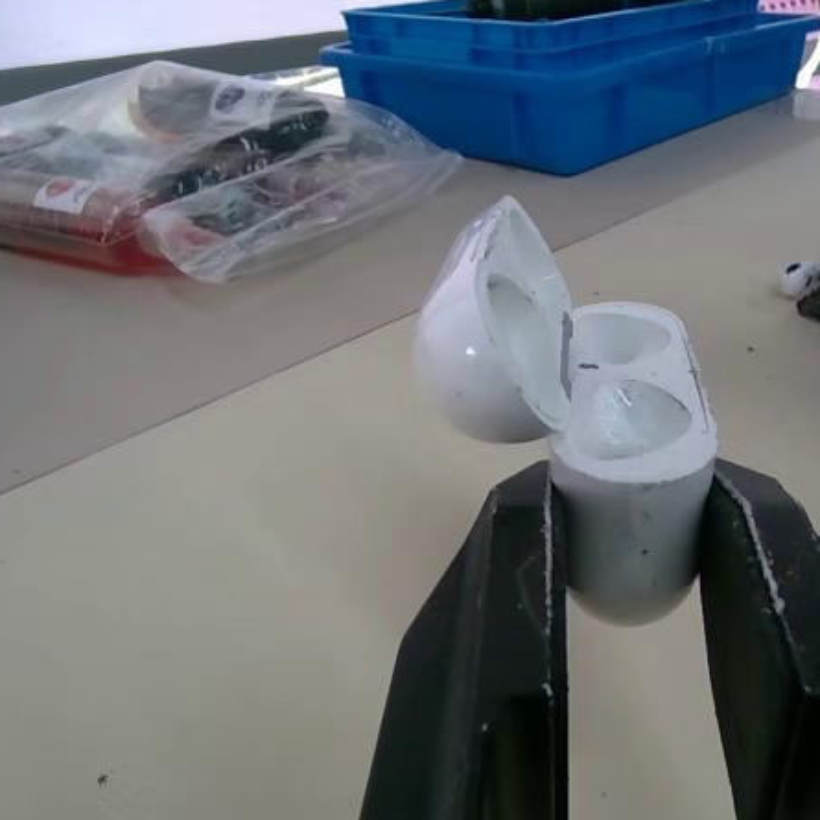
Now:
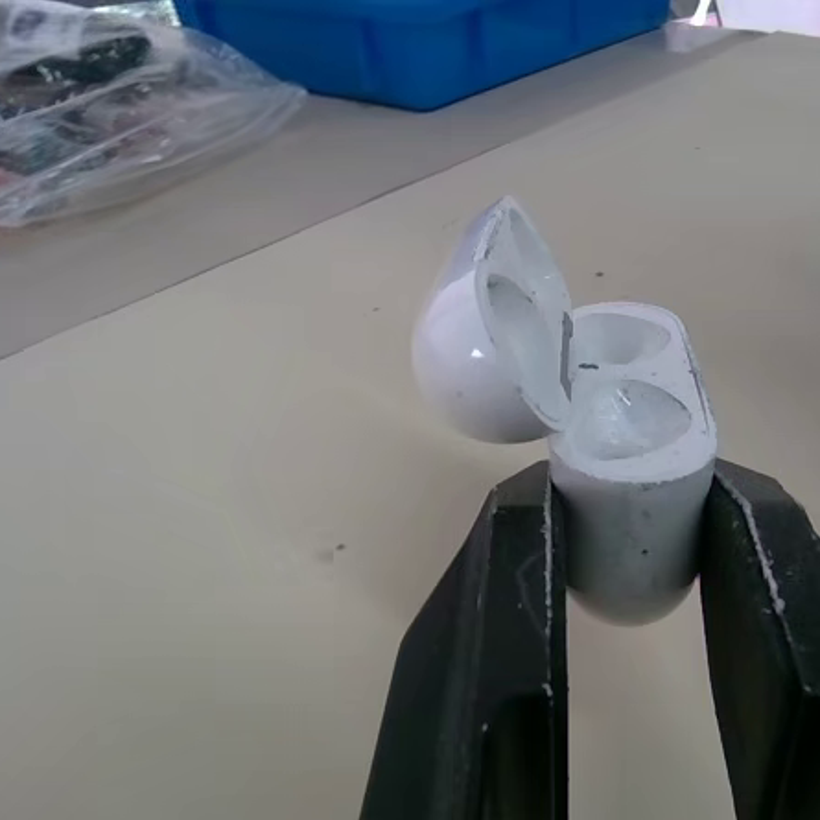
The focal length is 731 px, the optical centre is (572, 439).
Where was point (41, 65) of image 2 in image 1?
[242, 136]
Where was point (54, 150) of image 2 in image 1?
[251, 213]
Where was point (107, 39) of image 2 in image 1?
[296, 113]
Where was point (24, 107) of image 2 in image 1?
[225, 174]
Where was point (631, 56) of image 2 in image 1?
[761, 122]
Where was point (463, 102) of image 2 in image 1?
[602, 167]
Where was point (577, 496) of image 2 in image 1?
on the gripper
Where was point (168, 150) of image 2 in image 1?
[343, 212]
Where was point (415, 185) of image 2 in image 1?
[565, 249]
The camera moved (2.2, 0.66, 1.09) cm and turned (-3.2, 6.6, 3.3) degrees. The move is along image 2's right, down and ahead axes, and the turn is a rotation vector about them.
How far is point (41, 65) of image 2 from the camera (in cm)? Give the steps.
Match in image 1: (242, 136)
Lens distortion: too large to triangulate
Depth by eye: about 32.0 cm
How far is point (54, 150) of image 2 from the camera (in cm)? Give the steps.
Match in image 1: (251, 213)
Lens distortion: too large to triangulate
Depth by eye: about 29.5 cm
